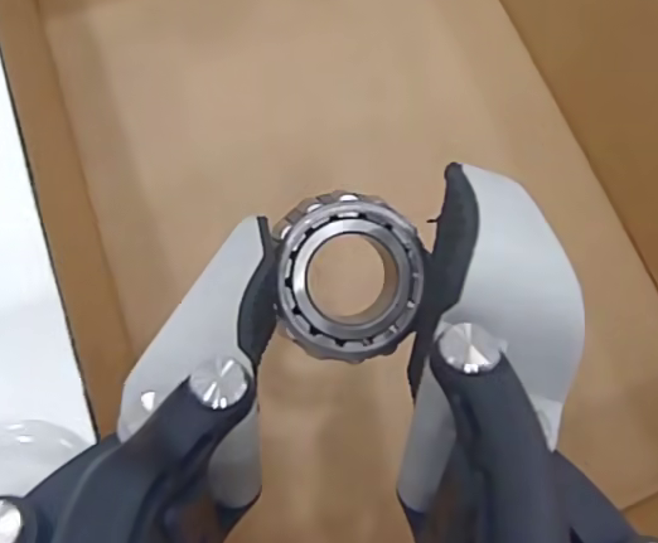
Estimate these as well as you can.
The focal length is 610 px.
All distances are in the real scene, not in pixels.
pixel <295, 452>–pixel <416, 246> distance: 4.6 inches
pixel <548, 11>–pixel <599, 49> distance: 1.2 inches
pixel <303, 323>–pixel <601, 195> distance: 6.5 inches
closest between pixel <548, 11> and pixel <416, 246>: pixel <416, 246>
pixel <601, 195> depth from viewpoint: 9.4 inches
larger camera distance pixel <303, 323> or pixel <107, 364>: pixel <107, 364>
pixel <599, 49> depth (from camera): 8.6 inches
